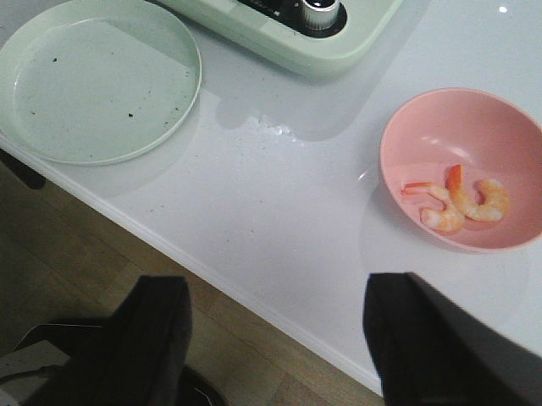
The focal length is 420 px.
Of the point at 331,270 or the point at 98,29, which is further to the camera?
the point at 98,29

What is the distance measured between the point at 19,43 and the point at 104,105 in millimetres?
103

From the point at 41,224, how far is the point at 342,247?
3.406 ft

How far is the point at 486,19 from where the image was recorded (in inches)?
17.56

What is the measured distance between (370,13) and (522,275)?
0.250m

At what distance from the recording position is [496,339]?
0.080m

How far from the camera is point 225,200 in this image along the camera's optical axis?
0.351m

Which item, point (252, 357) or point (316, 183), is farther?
point (252, 357)

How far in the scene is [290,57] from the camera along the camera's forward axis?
355 millimetres

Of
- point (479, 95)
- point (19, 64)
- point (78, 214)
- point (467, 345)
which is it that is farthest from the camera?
point (78, 214)

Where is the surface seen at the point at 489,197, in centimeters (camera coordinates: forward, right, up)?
(34.0, 17.9, -0.3)

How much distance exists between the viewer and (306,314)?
1.040 feet

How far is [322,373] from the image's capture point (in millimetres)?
1043

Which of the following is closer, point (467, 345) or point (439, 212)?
point (467, 345)

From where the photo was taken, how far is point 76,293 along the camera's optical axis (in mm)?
1061

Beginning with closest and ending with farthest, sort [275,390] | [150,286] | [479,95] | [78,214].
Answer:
[150,286]
[479,95]
[275,390]
[78,214]

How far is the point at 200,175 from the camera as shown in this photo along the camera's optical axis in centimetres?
35.9

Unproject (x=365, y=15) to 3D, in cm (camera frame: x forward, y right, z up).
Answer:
(36.1, 8.3, 15.3)

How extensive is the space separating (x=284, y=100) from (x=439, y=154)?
147 millimetres

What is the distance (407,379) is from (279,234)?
0.260 m

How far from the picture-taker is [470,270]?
13.20 inches

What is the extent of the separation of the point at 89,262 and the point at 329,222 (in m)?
0.920

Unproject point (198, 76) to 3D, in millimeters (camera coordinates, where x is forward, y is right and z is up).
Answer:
(374, -62, 105)
